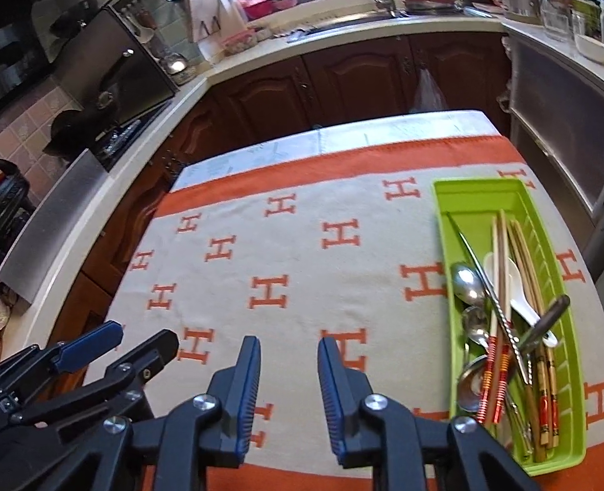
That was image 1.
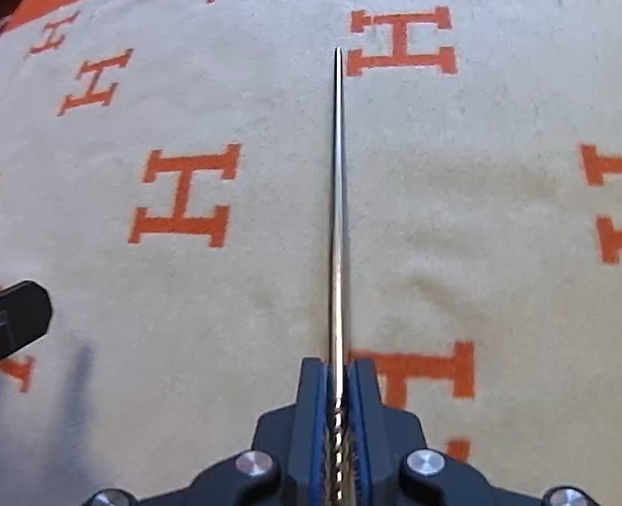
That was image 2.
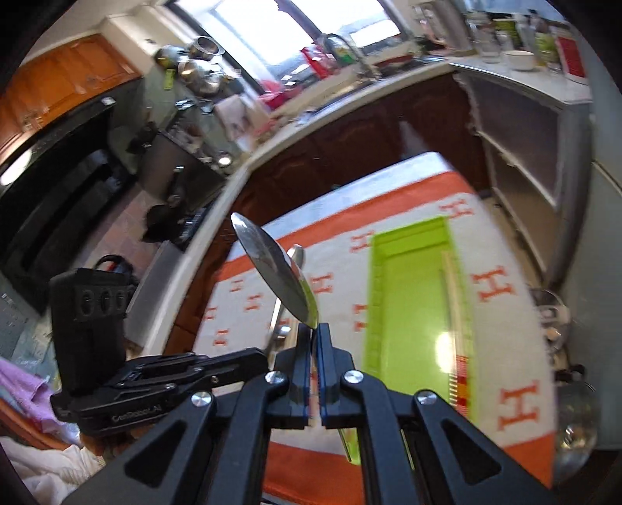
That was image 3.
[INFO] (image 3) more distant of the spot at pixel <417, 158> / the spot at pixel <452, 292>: spot at pixel <417, 158>
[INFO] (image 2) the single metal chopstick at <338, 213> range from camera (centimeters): 15.6
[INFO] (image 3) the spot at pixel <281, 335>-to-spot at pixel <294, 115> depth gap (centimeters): 89.0
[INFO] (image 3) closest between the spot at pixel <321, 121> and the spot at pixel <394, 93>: spot at pixel <394, 93>
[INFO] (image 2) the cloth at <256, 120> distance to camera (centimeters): 18.6
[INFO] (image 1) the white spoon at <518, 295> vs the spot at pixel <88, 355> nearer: spot at pixel <88, 355>
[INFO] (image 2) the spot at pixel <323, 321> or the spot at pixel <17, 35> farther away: spot at pixel <17, 35>
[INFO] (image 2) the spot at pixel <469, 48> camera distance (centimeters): 17.1
